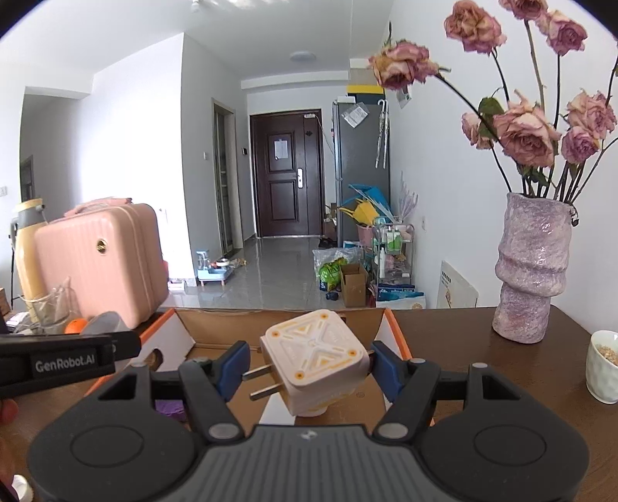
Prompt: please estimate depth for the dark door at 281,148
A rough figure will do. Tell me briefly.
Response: The camera is separated from the dark door at 281,148 by 4.3 metres.

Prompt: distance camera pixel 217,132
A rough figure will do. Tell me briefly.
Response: From the viewpoint of this photo, pixel 217,132 is 3.2 metres away.

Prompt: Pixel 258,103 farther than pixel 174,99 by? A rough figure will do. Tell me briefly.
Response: Relative to pixel 174,99, pixel 258,103 is further back by 1.9 metres.

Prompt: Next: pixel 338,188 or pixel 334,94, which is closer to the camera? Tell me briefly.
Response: Of pixel 334,94 and pixel 338,188, the one nearer the lens is pixel 338,188.

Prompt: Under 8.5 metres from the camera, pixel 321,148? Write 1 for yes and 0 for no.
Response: 1

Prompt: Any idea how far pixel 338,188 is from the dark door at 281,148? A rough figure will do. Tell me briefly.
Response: The 3D distance between pixel 338,188 and the dark door at 281,148 comes to 2.0 metres.

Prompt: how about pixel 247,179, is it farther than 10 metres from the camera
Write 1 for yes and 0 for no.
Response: 0

